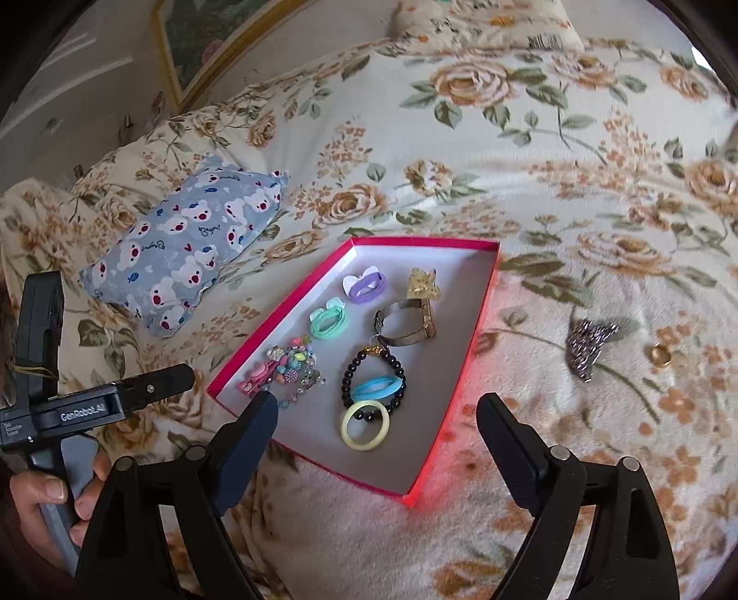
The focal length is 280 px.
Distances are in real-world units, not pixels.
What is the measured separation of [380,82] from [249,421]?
678 mm

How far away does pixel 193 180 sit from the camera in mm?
589

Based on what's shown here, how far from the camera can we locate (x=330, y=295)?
351 mm

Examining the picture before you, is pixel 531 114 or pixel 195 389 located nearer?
pixel 195 389

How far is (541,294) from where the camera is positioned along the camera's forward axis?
261 millimetres

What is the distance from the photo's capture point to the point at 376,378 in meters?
0.227

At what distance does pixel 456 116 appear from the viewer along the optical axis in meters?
0.455

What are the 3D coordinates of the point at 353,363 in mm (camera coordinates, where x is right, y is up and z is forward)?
(-19, -42, 252)

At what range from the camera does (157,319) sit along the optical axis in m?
0.469

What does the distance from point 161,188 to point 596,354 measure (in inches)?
38.71

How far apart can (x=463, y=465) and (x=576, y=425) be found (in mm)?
80

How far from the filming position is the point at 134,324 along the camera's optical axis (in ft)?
1.541

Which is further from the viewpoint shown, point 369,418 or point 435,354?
point 435,354

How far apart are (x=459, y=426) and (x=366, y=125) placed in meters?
0.620

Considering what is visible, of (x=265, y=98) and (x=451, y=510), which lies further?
(x=265, y=98)

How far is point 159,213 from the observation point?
505 millimetres

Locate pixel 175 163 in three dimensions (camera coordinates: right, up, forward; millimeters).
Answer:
(-618, 472, 620)
